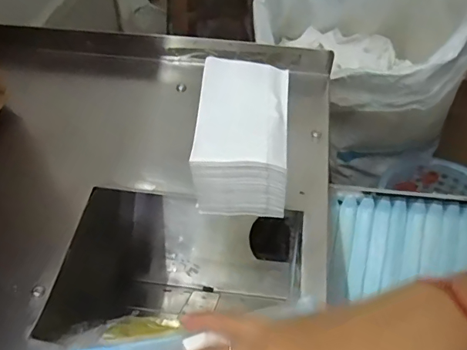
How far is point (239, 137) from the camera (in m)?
0.309
